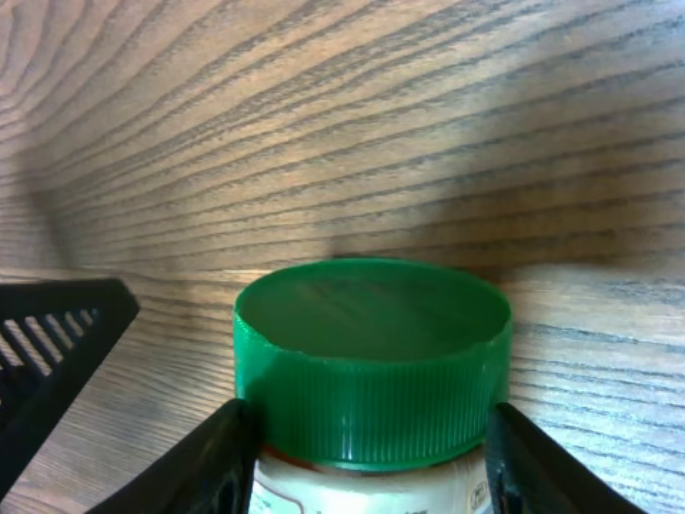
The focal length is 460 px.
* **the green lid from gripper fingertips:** 1.8 cm
